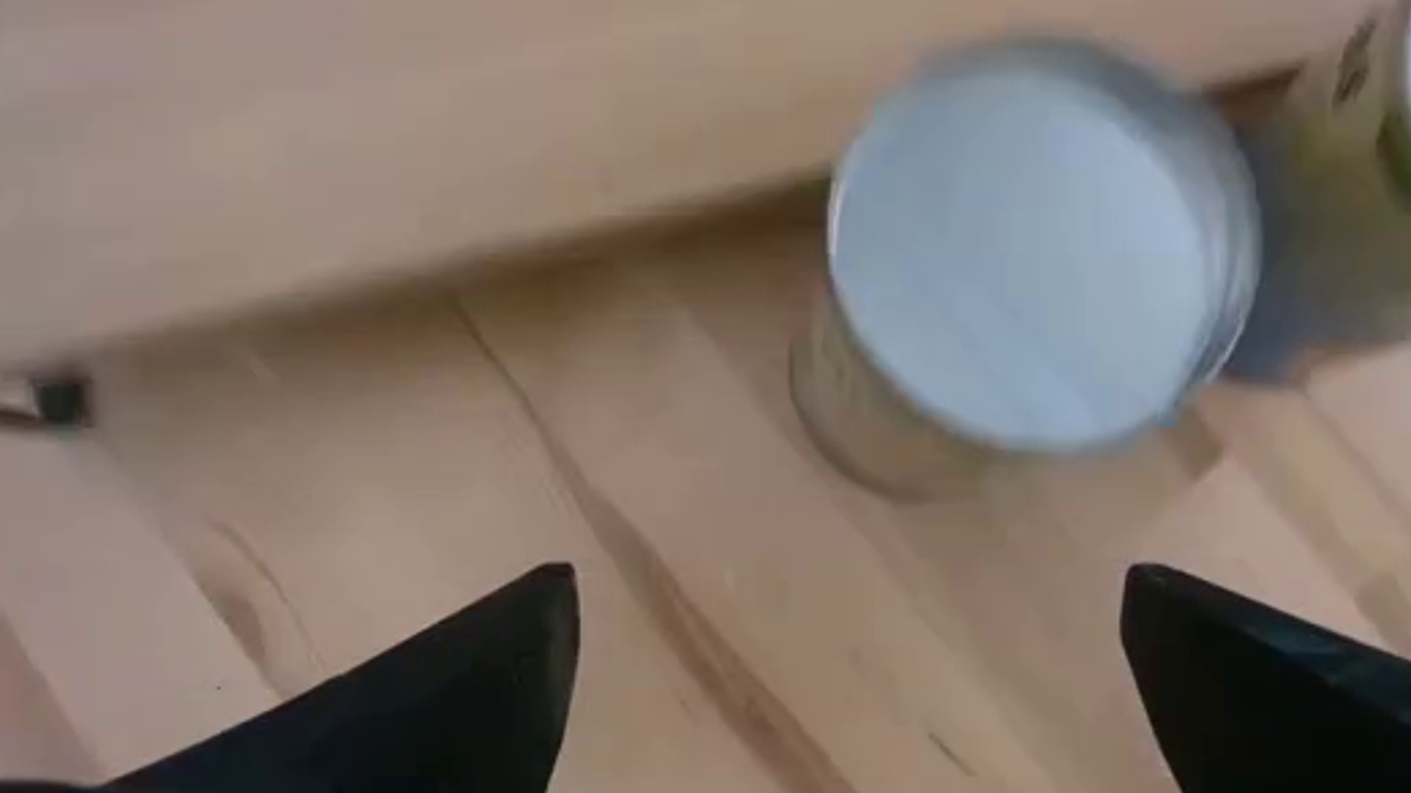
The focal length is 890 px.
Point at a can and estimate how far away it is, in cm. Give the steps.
Position in the image: (1044, 219)
Endpoints: (828, 229), (1241, 329)
Size in pixels = sqrt((1241 - 828)**2 + (329 - 229)**2) = 425 px
Actual size ~ 6.7 cm
Depth = focal length * actual size / size in pixels = 890 * 6.7 / 425 = 14.0 cm
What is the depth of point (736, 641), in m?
0.22
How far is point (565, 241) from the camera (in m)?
0.19
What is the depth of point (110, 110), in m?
0.19
